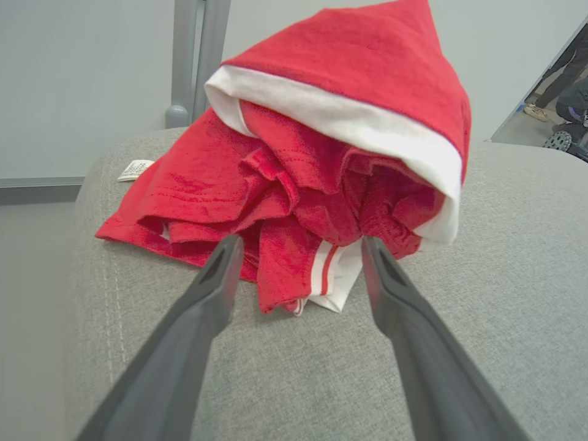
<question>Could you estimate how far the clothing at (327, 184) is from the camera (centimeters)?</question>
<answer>14.1 centimeters from the camera.</answer>
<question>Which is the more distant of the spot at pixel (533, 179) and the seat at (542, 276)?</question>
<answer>The spot at pixel (533, 179) is the more distant one.</answer>
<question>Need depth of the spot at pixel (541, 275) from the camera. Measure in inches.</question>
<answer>Looks like 10.4 inches.</answer>
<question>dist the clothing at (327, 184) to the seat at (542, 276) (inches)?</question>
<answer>Roughly 9.8 inches.</answer>
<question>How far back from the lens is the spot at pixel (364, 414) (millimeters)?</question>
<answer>The camera is 147 millimeters from the spot at pixel (364, 414).</answer>
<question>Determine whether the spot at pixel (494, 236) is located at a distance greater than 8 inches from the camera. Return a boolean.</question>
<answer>true</answer>
